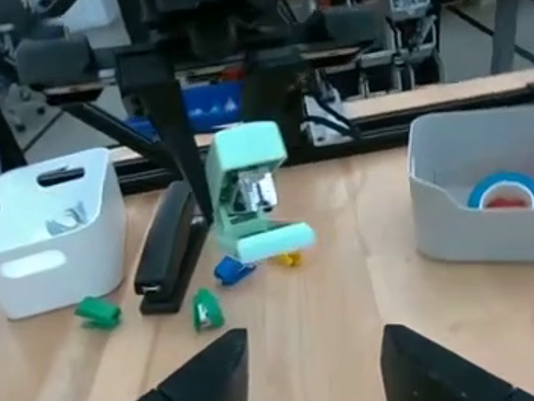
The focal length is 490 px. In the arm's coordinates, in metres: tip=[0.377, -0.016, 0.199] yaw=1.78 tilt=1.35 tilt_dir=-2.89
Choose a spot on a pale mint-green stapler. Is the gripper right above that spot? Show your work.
Pale mint-green stapler: at (245, 153)
Where the gripper would land: below the image
Gap right in the image: about -0.019 m
Gap up in the image: about 0.110 m
Image right, in the arm's axes = (cos(yaw), sin(yaw)) = (cos(1.78), sin(1.78)) = (-0.208, 0.978)
Image up, in the arm's axes = (-sin(yaw), cos(yaw)) = (-0.978, -0.208)
Move = gap right * image right + gap up * image up = -0.019 * (-0.208, 0.978) + 0.110 * (-0.978, -0.208) = (-0.104, -0.041) m
Goal = tip + move = (0.377, -0.016) + (-0.104, -0.041) = (0.273, -0.057) m
Length of the move = sqrt((-0.104)^2 + (-0.041)^2) = 0.112 m
Lined up (within 0.02 m)? 0.112 >= 0.02, so no
